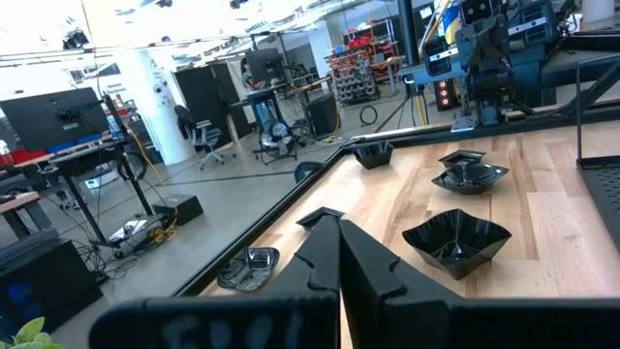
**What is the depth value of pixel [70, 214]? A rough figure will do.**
3.4 metres

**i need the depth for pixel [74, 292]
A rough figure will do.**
2.2 metres

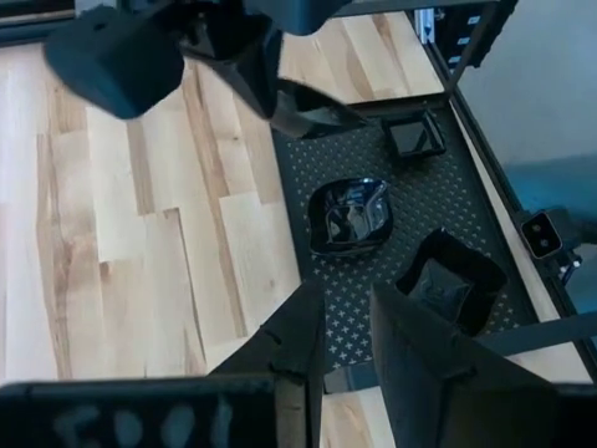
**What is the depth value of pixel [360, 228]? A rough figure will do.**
0.4 metres

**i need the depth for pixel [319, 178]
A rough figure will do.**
0.5 metres

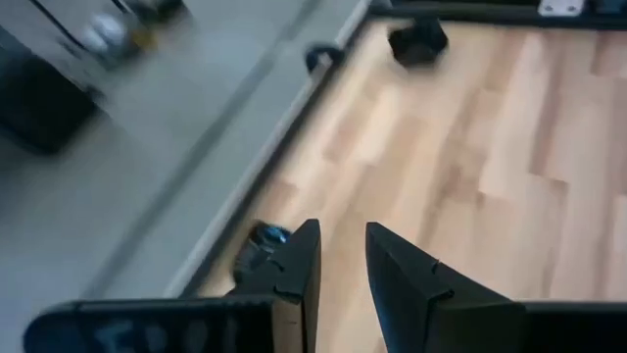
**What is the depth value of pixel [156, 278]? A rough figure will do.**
1.5 metres

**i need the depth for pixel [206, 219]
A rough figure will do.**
1.6 metres

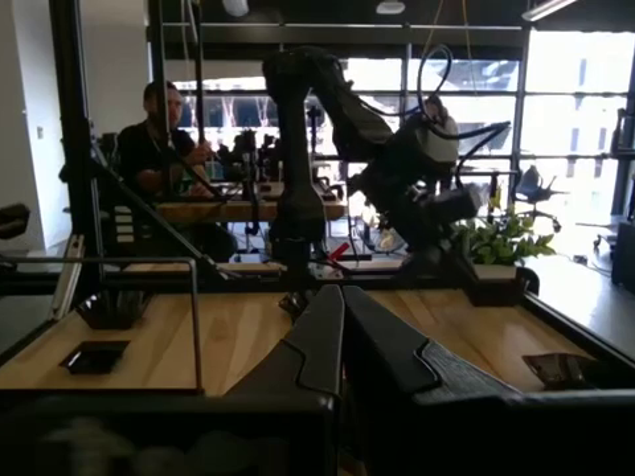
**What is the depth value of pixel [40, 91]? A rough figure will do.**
3.4 metres

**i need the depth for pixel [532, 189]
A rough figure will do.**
4.5 metres

